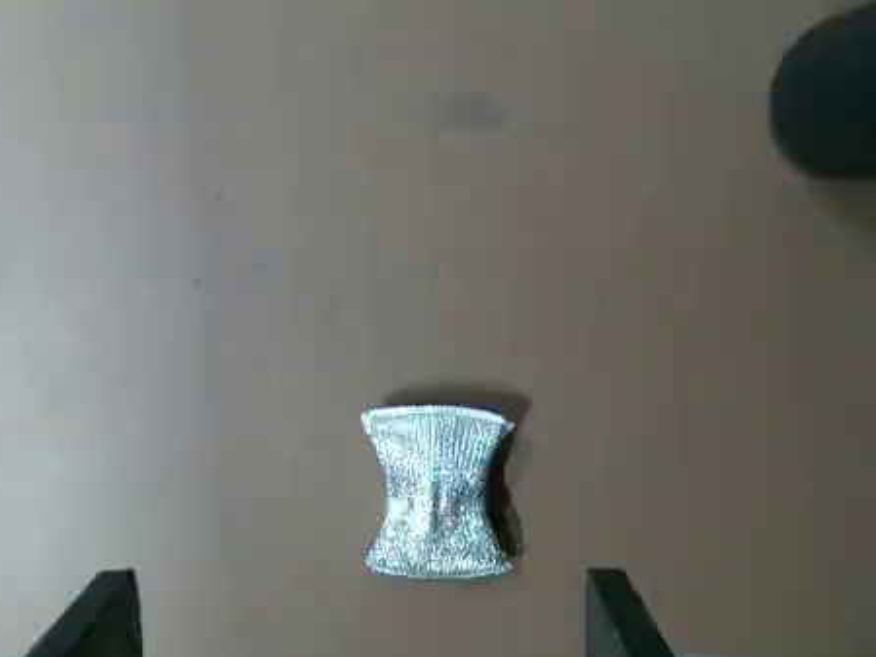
In this image, the silver sponge cloth located at (436, 447) sits on the gripper's right.
Only counting the approach direction, the silver sponge cloth located at (436, 447) is forward of the fingertip plane by 12.0 in.
